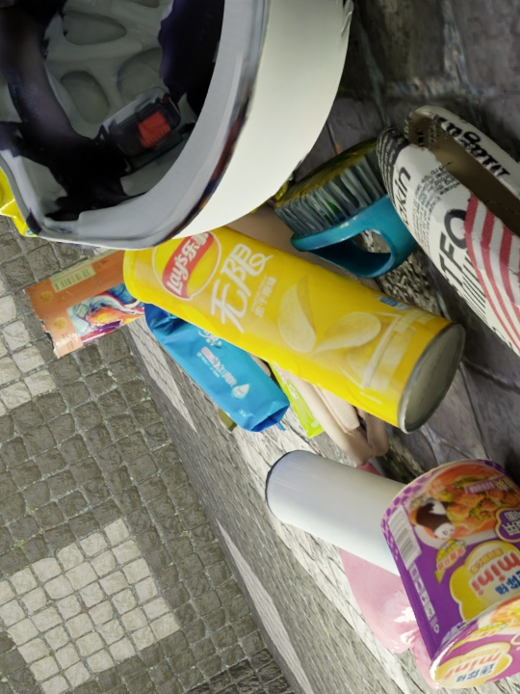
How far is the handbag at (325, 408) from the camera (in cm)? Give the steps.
Opposite edges: (269, 206), (369, 461)
True size parallel to the image plane ≈ 22.2 cm
Size in the image = √((369 − 269)² + (461 − 206)²) = 274 px
Focal length ≈ 880 px
Depth = focal length × true size / size in the image = 880 × 22.2 / 274 = 71.3 cm
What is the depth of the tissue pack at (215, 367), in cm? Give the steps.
Opposite edges: (148, 304), (266, 428)
True size parallel to the image plane ≈ 14.4 cm
Size in the image = √((266 − 148)² + (428 − 304)²) = 171 px
Depth = focal length × true size / size in the image = 880 × 14.4 / 171 = 74.1 cm
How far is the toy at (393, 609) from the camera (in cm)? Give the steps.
Opposite edges: (341, 550), (434, 686)
True size parallel to the image plane ≈ 14.6 cm
Size in the image = √((434 − 341)² + (686 − 550)²) = 165 px
Depth = focal length × true size / size in the image = 880 × 14.6 / 165 = 77.9 cm
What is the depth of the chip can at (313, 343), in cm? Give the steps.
Opposite edges: (128, 250), (443, 399)
True size parallel to the image plane ≈ 21.6 cm
Size in the image = √((443 − 128)² + (399 − 250)²) = 348 px
Depth = focal length × true size / size in the image = 880 × 21.6 / 348 = 54.6 cm
